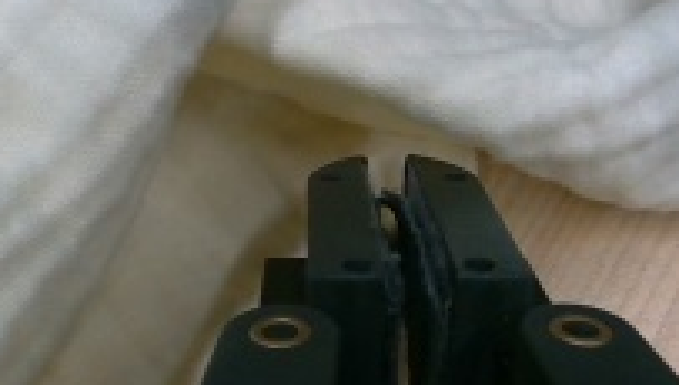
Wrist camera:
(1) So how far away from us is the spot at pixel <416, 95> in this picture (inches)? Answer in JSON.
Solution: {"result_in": 3.7}
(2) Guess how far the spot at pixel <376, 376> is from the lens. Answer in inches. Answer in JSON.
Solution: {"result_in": 3.2}
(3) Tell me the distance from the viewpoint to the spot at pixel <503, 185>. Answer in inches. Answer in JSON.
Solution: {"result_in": 4.7}
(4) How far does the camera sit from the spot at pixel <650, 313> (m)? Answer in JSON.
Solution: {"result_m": 0.113}
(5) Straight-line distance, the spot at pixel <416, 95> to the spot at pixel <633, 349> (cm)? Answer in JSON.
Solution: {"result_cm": 4.2}
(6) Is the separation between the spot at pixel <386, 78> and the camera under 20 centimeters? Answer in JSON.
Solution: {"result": true}
